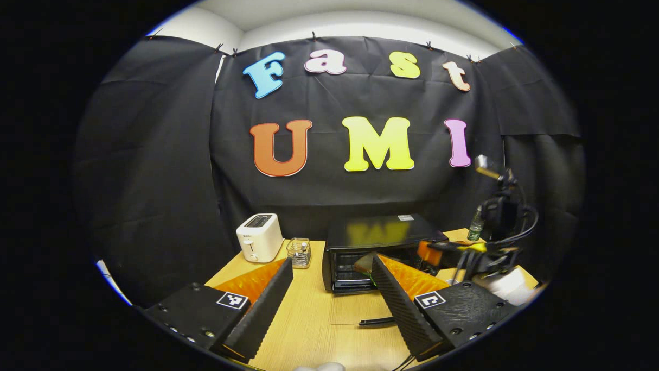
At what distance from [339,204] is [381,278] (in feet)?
2.208

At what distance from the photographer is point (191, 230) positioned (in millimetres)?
609

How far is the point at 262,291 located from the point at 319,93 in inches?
34.63

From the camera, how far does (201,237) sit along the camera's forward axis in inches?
26.04

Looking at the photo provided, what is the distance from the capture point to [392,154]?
0.768 m

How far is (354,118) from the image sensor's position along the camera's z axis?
0.749 metres

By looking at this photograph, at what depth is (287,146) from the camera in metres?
0.781

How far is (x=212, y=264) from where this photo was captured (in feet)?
2.260

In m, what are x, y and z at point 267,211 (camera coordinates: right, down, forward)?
(-0.306, 0.146, 0.810)

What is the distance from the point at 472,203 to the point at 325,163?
0.895 metres

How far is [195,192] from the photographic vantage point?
0.653 m

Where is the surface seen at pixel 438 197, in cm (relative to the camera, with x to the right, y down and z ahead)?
(56.3, 7.4, 76.7)

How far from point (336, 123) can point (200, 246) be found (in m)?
0.974

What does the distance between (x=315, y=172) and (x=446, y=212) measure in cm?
73.9

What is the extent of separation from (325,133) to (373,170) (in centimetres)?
29.8

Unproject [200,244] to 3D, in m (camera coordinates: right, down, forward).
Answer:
(-0.654, 0.339, 0.649)

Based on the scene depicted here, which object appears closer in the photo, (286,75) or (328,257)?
(328,257)

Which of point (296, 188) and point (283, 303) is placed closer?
point (283, 303)

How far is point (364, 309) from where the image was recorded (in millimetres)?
340

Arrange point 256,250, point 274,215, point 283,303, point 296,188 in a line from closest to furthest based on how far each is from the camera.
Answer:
1. point 283,303
2. point 256,250
3. point 274,215
4. point 296,188

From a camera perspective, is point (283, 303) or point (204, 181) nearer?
point (283, 303)

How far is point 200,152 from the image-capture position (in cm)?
67.5

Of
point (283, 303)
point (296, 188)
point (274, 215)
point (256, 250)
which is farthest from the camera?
point (296, 188)
